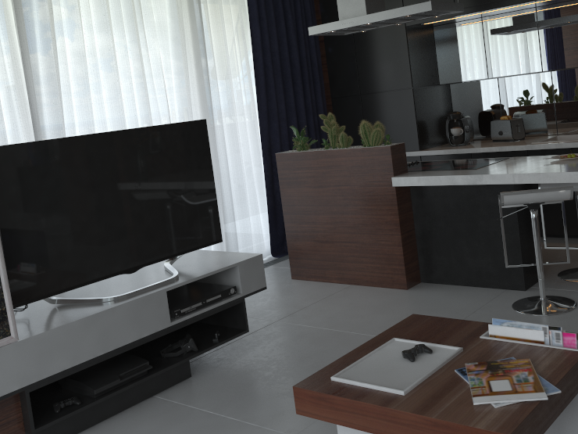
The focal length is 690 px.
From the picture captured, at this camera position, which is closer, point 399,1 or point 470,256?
point 470,256

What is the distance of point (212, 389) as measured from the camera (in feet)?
11.3

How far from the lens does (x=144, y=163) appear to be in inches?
140

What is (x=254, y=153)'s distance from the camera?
237 inches

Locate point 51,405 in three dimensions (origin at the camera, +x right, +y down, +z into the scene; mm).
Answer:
(-1041, 821, 3192)

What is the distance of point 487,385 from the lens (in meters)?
2.22

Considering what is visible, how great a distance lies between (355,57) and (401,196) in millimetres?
2219

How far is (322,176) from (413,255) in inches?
33.1

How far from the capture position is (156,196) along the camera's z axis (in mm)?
3627

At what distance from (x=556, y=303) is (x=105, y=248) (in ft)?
8.06

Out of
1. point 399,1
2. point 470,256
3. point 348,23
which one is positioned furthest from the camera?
point 399,1

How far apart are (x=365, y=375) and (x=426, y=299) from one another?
198 cm

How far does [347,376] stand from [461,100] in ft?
14.8

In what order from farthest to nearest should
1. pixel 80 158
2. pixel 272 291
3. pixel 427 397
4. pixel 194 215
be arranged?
1. pixel 272 291
2. pixel 194 215
3. pixel 80 158
4. pixel 427 397

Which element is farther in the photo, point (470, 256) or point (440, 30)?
point (440, 30)

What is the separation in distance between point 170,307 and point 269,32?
3.31 meters

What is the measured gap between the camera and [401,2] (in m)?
5.87

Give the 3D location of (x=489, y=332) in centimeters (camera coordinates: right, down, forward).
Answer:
(77, 44, 267)

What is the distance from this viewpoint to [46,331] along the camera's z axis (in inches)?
118

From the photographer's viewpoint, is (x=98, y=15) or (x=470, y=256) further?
(x=98, y=15)

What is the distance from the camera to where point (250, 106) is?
19.5 feet

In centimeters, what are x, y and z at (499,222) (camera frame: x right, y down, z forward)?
(131, 3, 425)

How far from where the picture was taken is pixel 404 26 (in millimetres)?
5899
